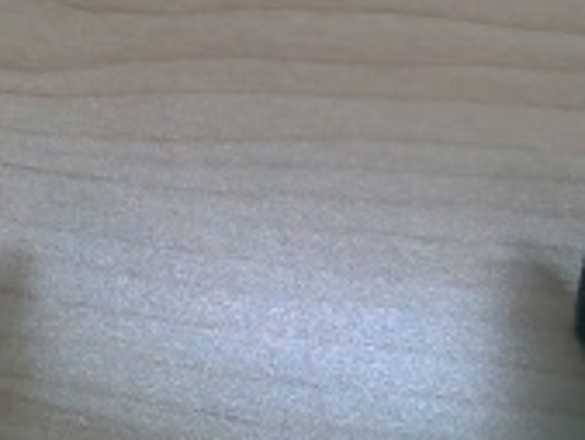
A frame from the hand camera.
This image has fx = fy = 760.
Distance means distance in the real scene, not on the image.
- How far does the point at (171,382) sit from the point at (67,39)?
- roughly 5.9 centimetres
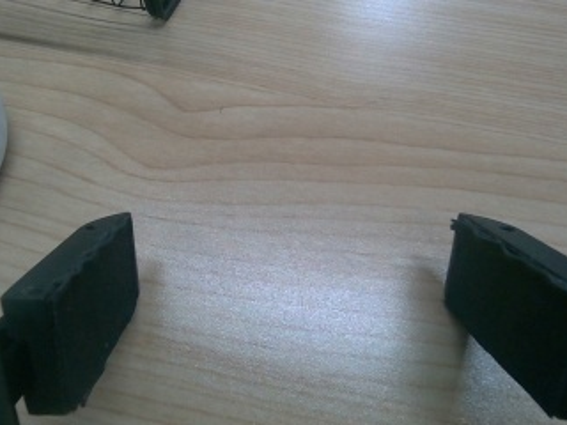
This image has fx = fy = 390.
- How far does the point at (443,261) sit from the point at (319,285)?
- roughly 3.6 centimetres
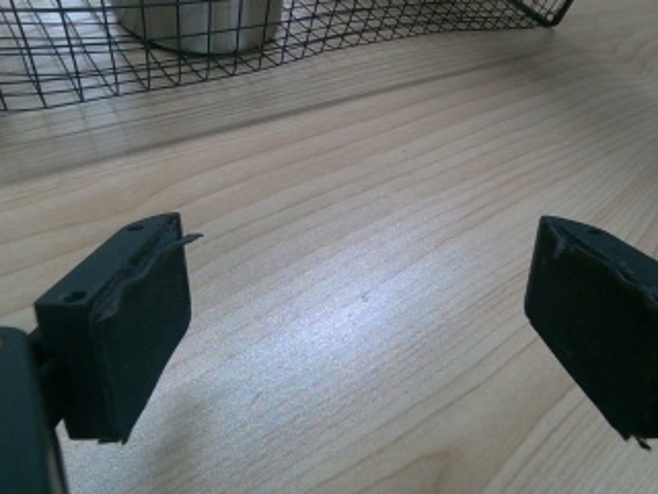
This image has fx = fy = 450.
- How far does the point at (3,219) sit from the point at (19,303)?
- roughly 3.5 centimetres
